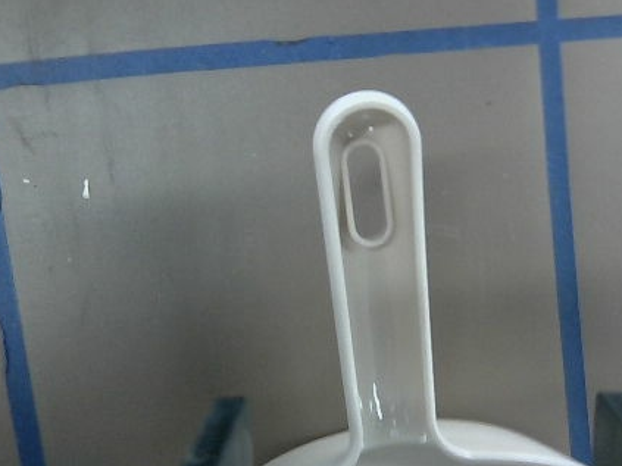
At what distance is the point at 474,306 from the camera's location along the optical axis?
11.65 inches

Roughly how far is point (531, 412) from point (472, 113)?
135 millimetres

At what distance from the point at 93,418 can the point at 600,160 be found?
244 millimetres

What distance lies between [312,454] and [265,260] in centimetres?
8.7

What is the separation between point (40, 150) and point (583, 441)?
26.5cm

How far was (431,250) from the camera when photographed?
29.4 cm

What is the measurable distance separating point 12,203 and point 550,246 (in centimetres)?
22.6

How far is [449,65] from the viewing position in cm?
28.9

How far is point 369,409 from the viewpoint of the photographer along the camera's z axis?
0.973ft

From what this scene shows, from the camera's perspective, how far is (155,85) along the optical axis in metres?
0.286

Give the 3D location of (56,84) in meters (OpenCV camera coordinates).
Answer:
(-0.101, -0.059, 0.285)

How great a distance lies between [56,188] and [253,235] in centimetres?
8.1

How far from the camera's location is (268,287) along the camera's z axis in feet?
0.961

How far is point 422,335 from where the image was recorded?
0.296 metres

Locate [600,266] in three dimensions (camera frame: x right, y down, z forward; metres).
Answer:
(0.129, 0.015, 0.297)

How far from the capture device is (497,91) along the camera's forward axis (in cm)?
29.0

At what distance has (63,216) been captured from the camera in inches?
11.36

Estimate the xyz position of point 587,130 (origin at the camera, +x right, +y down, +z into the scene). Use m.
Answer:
(0.121, -0.045, 0.293)
